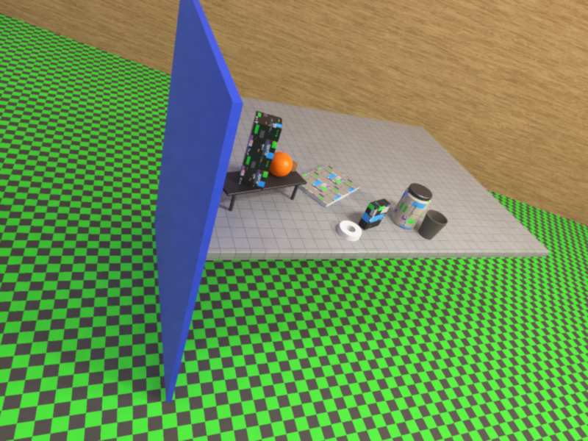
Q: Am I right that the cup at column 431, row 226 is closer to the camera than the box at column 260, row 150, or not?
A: no
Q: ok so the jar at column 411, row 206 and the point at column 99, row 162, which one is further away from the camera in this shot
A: the point at column 99, row 162
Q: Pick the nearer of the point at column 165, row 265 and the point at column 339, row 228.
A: the point at column 339, row 228
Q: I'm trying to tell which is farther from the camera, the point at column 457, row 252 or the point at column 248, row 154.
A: the point at column 457, row 252
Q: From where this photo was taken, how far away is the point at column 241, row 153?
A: approx. 4.5 feet
